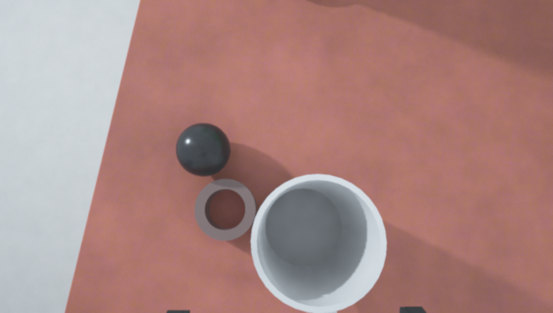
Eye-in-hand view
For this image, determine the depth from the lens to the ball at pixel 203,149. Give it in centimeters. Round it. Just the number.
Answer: 25
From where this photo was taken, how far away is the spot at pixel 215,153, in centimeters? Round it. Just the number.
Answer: 25
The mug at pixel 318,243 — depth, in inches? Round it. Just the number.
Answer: 11
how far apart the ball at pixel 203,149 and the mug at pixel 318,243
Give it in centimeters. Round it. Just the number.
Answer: 12
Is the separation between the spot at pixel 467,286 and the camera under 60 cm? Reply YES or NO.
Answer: YES
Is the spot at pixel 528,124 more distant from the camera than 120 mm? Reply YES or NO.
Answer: YES
